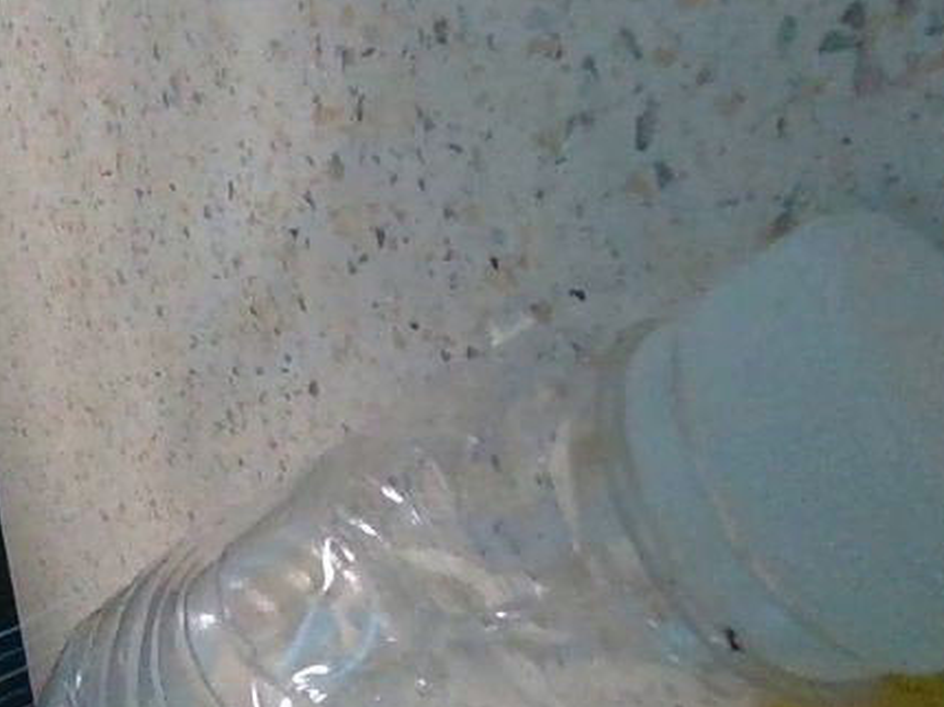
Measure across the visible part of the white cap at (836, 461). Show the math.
True span ≈ 3.9 cm
Endpoints: (836, 218), (836, 679)
Span in pixels = 679 − 218 = 461 px
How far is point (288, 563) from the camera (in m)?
0.119
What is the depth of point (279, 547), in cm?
12.1
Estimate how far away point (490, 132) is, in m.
0.103
